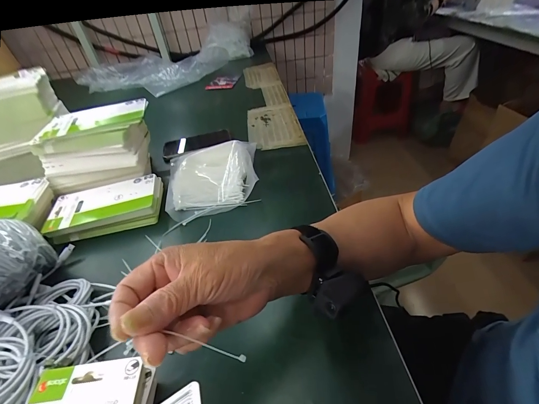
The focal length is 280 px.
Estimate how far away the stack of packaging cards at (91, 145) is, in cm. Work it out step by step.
Edges: (32, 153), (147, 127)
Actual size ≈ 23.5 cm
Size in the image = √((147 − 32)² + (153 − 127)²) = 118 px
Depth = focal length × actual size ÷ size in the image = 280 × 23.5 ÷ 118 = 55.8 cm
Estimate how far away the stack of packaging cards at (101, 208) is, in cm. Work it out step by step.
Edges: (42, 226), (162, 196)
Actual size ≈ 22.7 cm
Size in the image = √((162 − 42)² + (226 − 196)²) = 124 px
Depth = focal length × actual size ÷ size in the image = 280 × 22.7 ÷ 124 = 51.3 cm
